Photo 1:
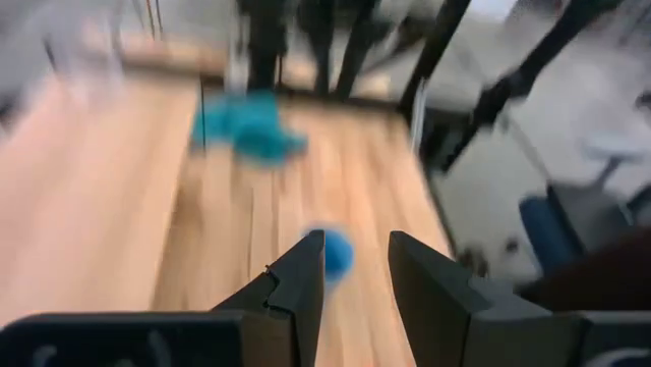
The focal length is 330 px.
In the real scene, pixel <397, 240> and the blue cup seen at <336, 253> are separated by 13.4 inches, point to point.
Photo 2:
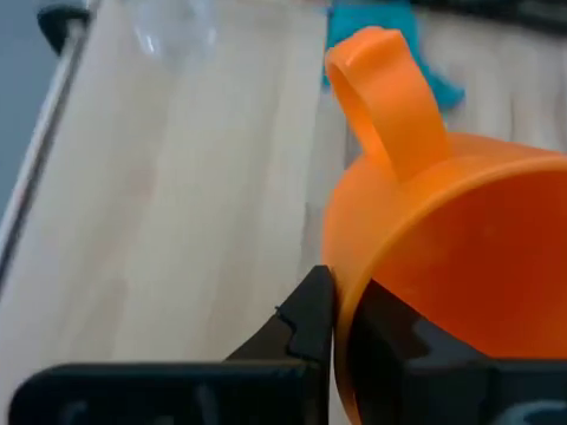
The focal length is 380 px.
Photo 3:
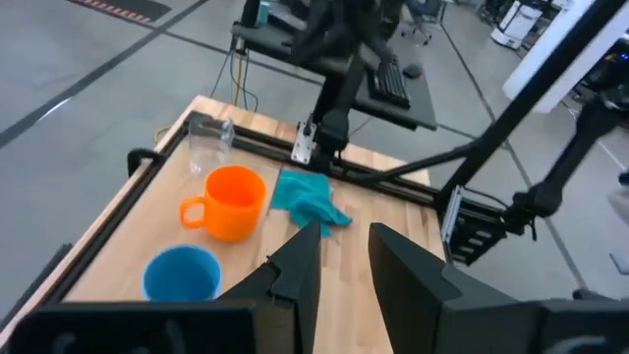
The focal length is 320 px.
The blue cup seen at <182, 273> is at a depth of 14.7 inches.
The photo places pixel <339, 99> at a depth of 30.0 inches.
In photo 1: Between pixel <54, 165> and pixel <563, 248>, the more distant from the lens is pixel <563, 248>.
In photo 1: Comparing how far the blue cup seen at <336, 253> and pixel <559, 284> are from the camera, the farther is pixel <559, 284>.
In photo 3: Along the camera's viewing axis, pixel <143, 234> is 18.1 inches out.
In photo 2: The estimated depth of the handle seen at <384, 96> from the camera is 3.4 inches.
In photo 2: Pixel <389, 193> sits 3.7 inches from the camera.
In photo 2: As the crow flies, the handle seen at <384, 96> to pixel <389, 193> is 0.9 inches.
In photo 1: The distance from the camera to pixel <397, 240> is 3.8 inches.
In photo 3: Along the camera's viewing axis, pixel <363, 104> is 44.2 inches out.
